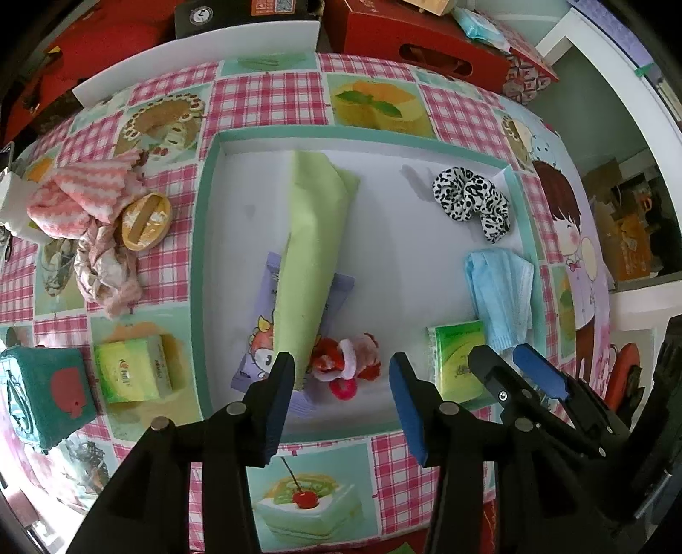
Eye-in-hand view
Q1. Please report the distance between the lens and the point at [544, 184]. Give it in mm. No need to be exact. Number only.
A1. 262

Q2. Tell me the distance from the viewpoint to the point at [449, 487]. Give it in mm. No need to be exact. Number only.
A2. 46

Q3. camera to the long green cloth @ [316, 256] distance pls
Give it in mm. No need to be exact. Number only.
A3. 160

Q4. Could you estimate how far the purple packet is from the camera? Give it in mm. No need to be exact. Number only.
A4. 160

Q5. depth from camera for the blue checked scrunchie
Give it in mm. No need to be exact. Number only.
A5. Blue checked scrunchie not visible.

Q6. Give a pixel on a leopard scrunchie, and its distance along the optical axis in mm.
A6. [473, 198], 188 millimetres

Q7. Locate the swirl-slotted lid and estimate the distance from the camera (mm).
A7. Not in this picture.

